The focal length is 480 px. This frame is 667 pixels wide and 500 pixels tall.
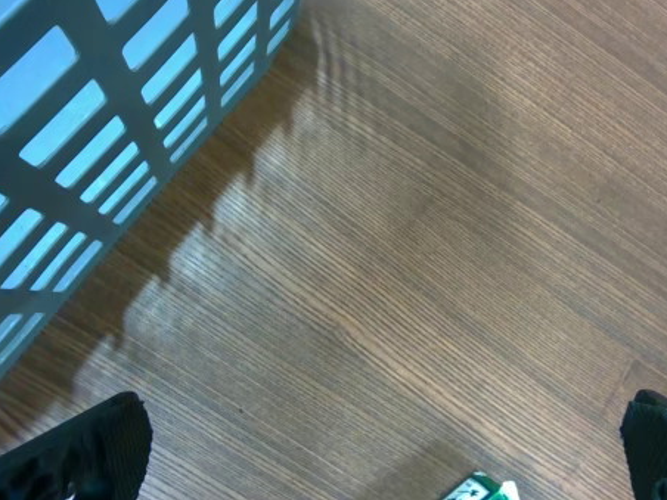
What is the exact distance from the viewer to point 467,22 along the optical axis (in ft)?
1.05

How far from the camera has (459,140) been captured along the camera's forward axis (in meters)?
0.30

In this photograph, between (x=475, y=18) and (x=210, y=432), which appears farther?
(x=475, y=18)

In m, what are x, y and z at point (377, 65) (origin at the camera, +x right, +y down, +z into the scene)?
(0.029, -0.119, 0.306)

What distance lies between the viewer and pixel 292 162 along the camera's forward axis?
0.949 ft

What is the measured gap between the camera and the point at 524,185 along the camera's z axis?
0.30 metres

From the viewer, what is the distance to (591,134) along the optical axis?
0.31 meters

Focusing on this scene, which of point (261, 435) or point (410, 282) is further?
point (410, 282)

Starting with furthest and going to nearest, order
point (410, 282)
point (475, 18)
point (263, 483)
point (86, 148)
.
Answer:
point (475, 18) → point (410, 282) → point (263, 483) → point (86, 148)

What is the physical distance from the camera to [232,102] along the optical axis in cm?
25.6

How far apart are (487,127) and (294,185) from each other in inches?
5.19

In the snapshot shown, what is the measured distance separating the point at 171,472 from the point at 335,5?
0.956ft

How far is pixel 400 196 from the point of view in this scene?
0.29 meters

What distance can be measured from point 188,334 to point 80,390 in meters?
0.06

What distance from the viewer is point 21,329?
21.8 cm

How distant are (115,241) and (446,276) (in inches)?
7.01

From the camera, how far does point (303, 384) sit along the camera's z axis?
0.871 ft

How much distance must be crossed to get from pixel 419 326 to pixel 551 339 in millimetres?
84

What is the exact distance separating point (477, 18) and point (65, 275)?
29.1cm

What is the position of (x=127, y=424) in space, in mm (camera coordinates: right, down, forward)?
(-38, 32, 94)

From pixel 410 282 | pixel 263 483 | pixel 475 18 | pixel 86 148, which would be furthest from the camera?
pixel 475 18

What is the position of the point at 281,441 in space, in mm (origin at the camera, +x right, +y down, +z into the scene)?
(-27, 102, 259)

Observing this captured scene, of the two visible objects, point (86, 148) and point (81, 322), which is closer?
point (86, 148)
